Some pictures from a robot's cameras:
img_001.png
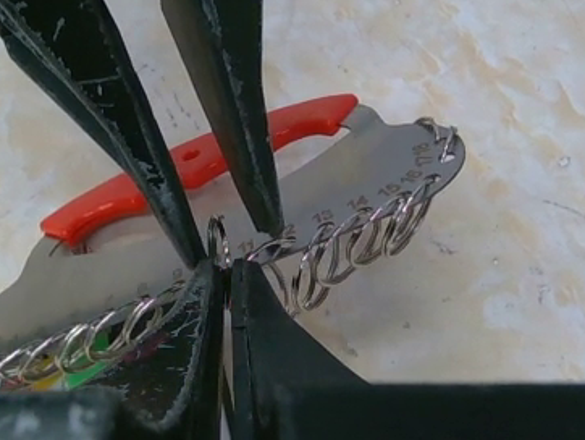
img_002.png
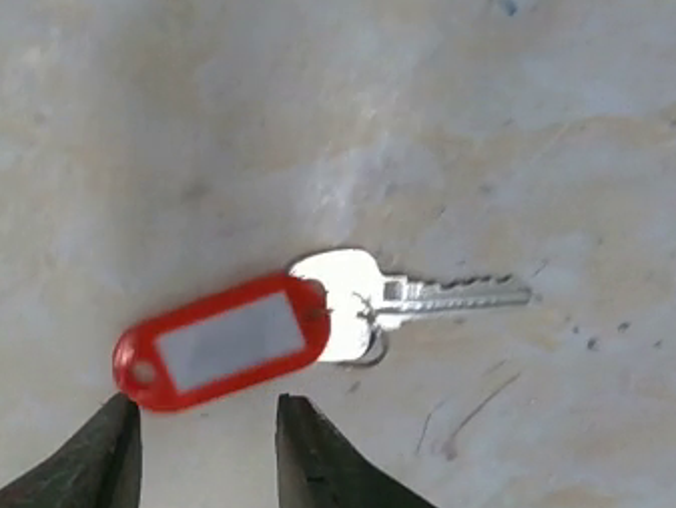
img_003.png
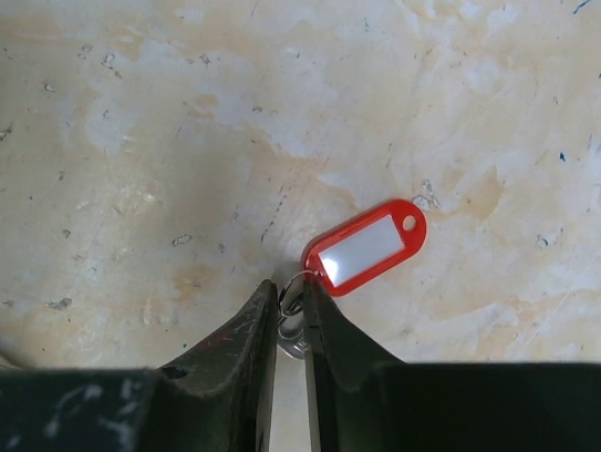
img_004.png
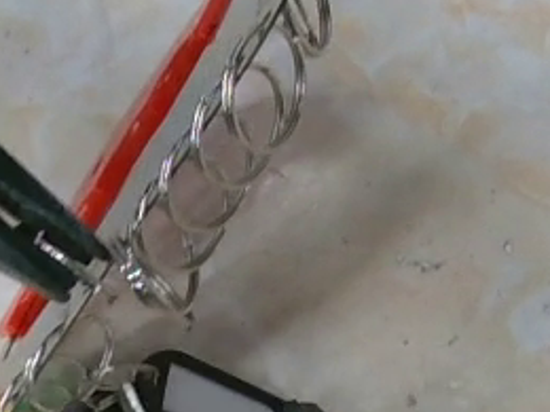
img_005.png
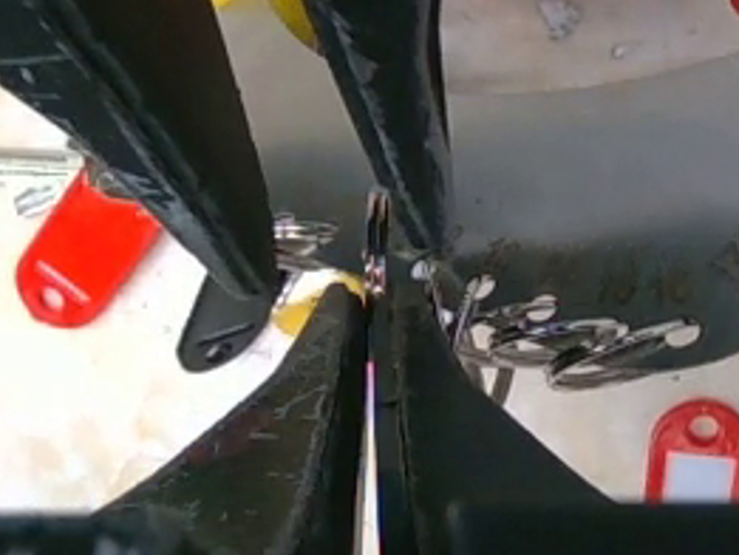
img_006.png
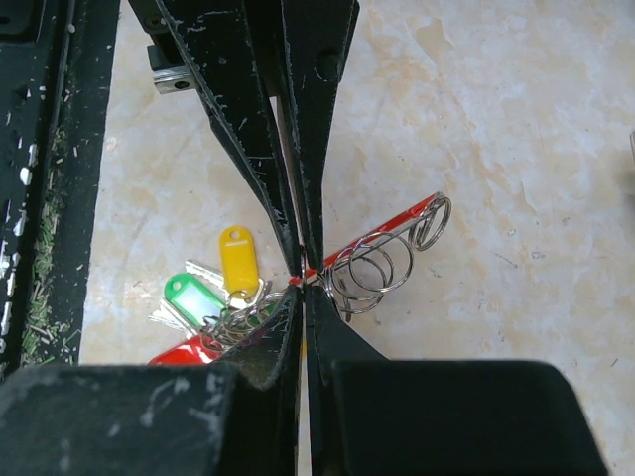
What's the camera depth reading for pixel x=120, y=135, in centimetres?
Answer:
About 26.5 cm.
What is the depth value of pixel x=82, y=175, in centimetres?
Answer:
About 27.3 cm.
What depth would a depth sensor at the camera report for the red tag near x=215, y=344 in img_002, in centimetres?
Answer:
About 16.7 cm.
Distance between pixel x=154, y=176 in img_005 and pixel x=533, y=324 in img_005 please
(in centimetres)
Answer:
About 5.5 cm.
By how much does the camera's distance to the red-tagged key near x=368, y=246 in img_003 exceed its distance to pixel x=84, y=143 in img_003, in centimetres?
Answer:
About 2.5 cm.
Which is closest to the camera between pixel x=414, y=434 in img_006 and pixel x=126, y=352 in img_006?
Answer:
Pixel x=414, y=434 in img_006.
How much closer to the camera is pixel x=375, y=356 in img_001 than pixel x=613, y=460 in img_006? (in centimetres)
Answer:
4.0 cm.
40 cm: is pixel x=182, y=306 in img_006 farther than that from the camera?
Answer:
Nope.
